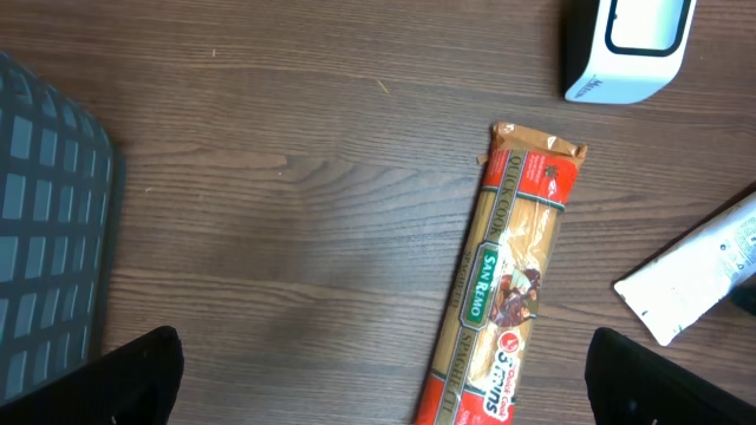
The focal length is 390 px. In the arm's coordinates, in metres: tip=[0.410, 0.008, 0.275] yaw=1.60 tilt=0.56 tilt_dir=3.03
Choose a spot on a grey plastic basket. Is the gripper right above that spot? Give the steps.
Grey plastic basket: pixel (59, 159)
Spot straight below the gripper: (353, 276)
Offset right in the image: about -0.214 m
Offset up in the image: about 0.087 m
Image right, in the arm's axes = (cos(yaw), sin(yaw)) = (cos(1.60), sin(1.60)) = (-0.029, 1.000)
Image up, in the arm's axes = (-sin(yaw), cos(yaw)) = (-1.000, -0.029)
Move = offset right * image right + offset up * image up = -0.214 * (-0.029, 1.000) + 0.087 * (-1.000, -0.029) = (-0.081, -0.217) m
New position = tip + move = (0.410, 0.008) + (-0.081, -0.217) = (0.329, -0.209) m
Distance to move = sqrt((-0.081)^2 + (-0.217)^2) = 0.232 m
Lined up (within 0.02 m)? 0.232 >= 0.02, so no
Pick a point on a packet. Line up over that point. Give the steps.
Packet: pixel (534, 159)
Spot straight below the gripper: (353, 276)
Offset right in the image: about 0.167 m
Offset up in the image: about 0.111 m
Image right, in the arm's axes = (cos(yaw), sin(yaw)) = (cos(1.60), sin(1.60)) = (-0.029, 1.000)
Image up, in the arm's axes = (-sin(yaw), cos(yaw)) = (-1.000, -0.029)
Move = offset right * image right + offset up * image up = 0.167 * (-0.029, 1.000) + 0.111 * (-1.000, -0.029) = (-0.116, 0.164) m
New position = tip + move = (0.410, 0.008) + (-0.116, 0.164) = (0.294, 0.172) m
Distance to move = sqrt((-0.116)^2 + 0.164^2) = 0.201 m
Lined up before moving (within 0.02 m)? 0.201 >= 0.02, so no
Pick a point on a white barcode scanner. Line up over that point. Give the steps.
White barcode scanner: pixel (623, 34)
Spot straight below the gripper: (353, 276)
Offset right in the image: about 0.240 m
Offset up in the image: about 0.223 m
Image right, in the arm's axes = (cos(yaw), sin(yaw)) = (cos(1.60), sin(1.60)) = (-0.029, 1.000)
Image up, in the arm's axes = (-sin(yaw), cos(yaw)) = (-1.000, -0.029)
Move = offset right * image right + offset up * image up = 0.240 * (-0.029, 1.000) + 0.223 * (-1.000, -0.029) = (-0.230, 0.234) m
New position = tip + move = (0.410, 0.008) + (-0.230, 0.234) = (0.180, 0.242) m
Distance to move = sqrt((-0.230)^2 + 0.234^2) = 0.328 m
Lined up before moving (within 0.02 m)? 0.328 >= 0.02, so no
